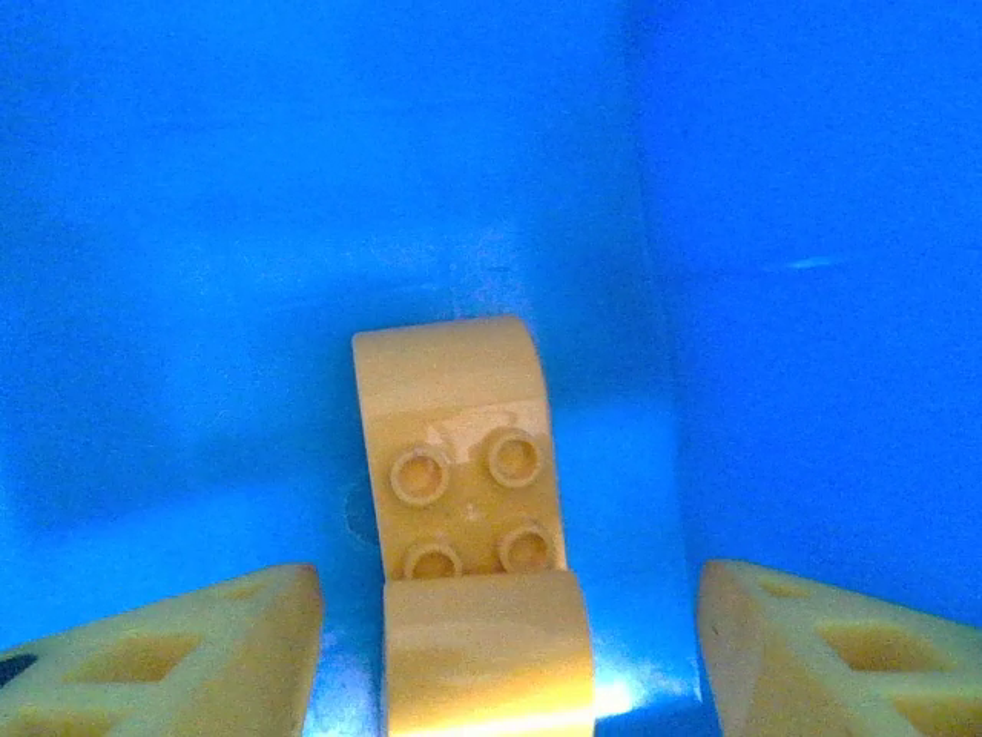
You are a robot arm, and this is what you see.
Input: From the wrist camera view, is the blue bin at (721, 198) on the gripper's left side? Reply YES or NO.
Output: NO
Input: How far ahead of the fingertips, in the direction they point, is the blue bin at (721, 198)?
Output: 3.5 centimetres
